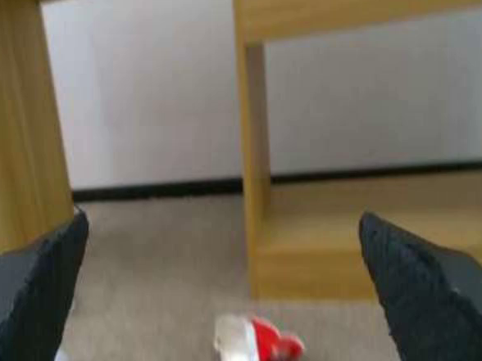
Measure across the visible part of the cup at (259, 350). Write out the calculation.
True size ≈ 14.1 cm
Edge pixels: (214, 344), (299, 356)
Apparent size = √((299 − 214)² + (356 − 344)²) = 86 px
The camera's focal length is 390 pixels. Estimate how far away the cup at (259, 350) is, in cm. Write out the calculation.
Depth = focal length × true size ÷ apparent size = 390 × 14.1 ÷ 86 = 63.9 cm
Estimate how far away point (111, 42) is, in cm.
145.0
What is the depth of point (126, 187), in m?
1.56
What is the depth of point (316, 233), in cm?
81.9
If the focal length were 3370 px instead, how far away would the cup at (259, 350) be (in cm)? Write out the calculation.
Depth = focal length × true size ÷ apparent size = 3370 × 14.1 ÷ 86 = 552.5 cm
